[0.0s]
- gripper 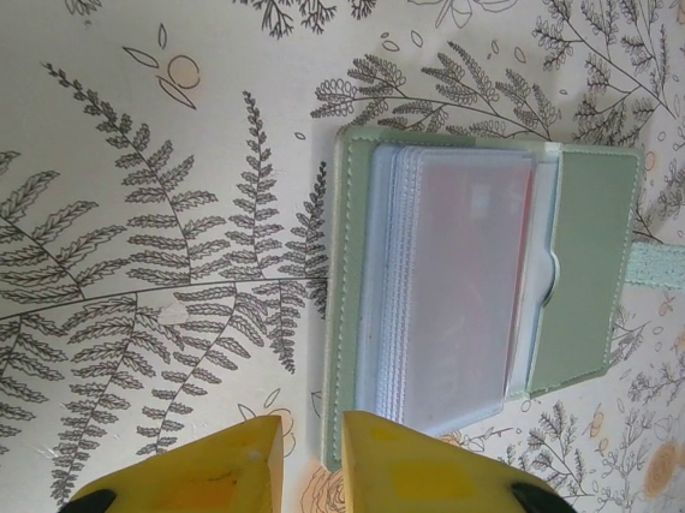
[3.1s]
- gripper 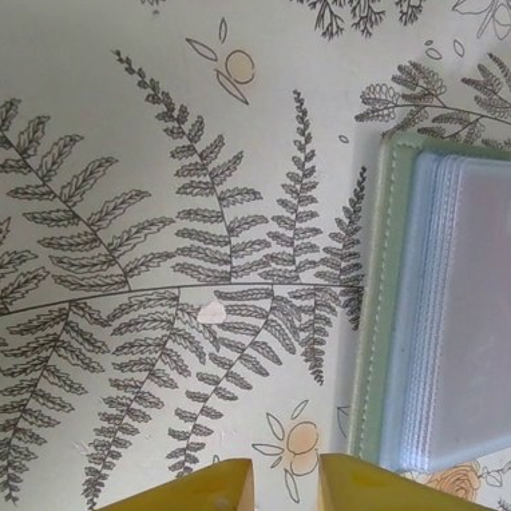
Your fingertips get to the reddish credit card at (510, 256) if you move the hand seven centimetres to the right, one centimetre up and eight centimetres forward.
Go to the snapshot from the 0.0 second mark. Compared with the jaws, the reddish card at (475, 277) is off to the right.
